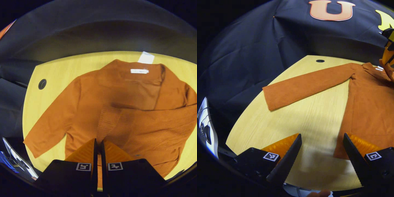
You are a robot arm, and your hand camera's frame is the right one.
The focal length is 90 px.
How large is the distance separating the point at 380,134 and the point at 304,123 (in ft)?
0.59

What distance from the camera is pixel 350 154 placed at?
0.08 metres

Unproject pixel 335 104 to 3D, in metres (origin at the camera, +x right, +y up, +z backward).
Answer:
(0.104, -0.018, -0.210)

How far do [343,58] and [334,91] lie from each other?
415 mm

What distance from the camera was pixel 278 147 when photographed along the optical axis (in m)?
0.10

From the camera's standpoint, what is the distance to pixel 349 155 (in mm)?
82

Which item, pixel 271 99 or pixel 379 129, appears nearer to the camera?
pixel 379 129

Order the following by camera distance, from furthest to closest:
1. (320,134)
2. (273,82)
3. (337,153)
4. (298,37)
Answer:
(298,37), (273,82), (320,134), (337,153)

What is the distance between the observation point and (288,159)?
3.08 inches

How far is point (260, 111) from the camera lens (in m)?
0.23

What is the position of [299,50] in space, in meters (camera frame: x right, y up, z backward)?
(0.002, 0.407, -0.568)

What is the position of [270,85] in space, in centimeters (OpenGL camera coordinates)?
(-9.3, 5.1, -30.7)

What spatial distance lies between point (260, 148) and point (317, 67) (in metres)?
0.42

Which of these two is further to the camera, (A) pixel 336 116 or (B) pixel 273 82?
(B) pixel 273 82

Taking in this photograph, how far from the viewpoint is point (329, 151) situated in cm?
12.5

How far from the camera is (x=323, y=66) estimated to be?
15.60 inches

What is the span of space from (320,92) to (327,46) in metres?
0.44

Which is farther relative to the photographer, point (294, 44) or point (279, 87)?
point (294, 44)

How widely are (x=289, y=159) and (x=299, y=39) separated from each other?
2.251 ft

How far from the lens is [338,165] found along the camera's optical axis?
9.6 cm

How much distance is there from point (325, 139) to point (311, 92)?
0.15 m

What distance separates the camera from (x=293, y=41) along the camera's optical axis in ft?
1.70

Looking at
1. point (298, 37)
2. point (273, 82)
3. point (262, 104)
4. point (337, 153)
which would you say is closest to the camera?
point (337, 153)
